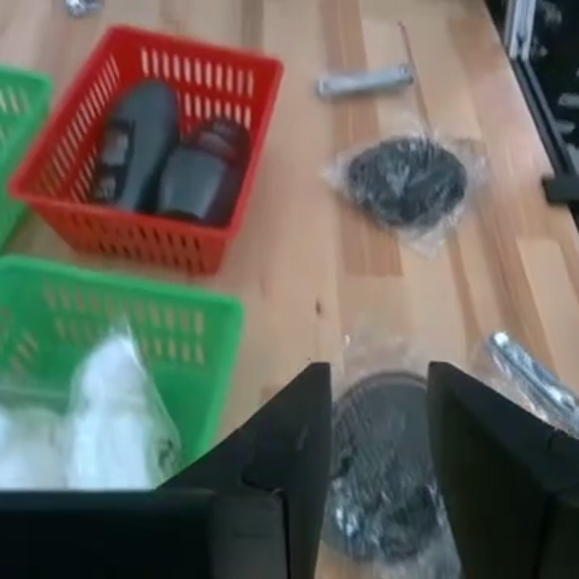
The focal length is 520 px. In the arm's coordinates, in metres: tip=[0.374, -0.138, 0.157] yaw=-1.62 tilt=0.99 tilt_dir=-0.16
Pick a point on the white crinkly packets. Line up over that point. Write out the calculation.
White crinkly packets: at (13, 427)
Where the gripper would land: (305, 544)
Error right in the image ≈ -0.124 m
Error up in the image ≈ 0.030 m
Image right, in the arm's axes = (cos(yaw), sin(yaw)) = (cos(-1.62), sin(-1.62)) = (-0.049, -0.999)
Image up, in the arm's axes = (-sin(yaw), cos(yaw)) = (0.999, -0.049)
Move = error right × image right + error up × image up = -0.124 × (-0.049, -0.999) + 0.030 × (0.999, -0.049) = (0.036, 0.122) m
Target = tip + move = (0.374, -0.138) + (0.036, 0.122) = (0.410, -0.016) m
Length of the move = √(0.036² + 0.122²) = 0.127 m
Lined up before the move (within 0.02 m)? 0.127 ≥ 0.02, so no
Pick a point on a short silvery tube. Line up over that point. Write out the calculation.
Short silvery tube: at (539, 383)
Where the gripper would land: (305, 544)
Error right in the image ≈ 0.131 m
Error up in the image ≈ 0.088 m
Image right, in the arm's axes = (cos(yaw), sin(yaw)) = (cos(-1.62), sin(-1.62)) = (-0.049, -0.999)
Image up, in the arm's axes = (-sin(yaw), cos(yaw)) = (0.999, -0.049)
Move = error right × image right + error up × image up = 0.131 × (-0.049, -0.999) + 0.088 × (0.999, -0.049) = (0.081, -0.135) m
Target = tip + move = (0.374, -0.138) + (0.081, -0.135) = (0.455, -0.273) m
Length of the move = √(0.081² + (-0.135)²) = 0.157 m
Lined up before the move (within 0.02 m)? 0.157 ≥ 0.02, so no
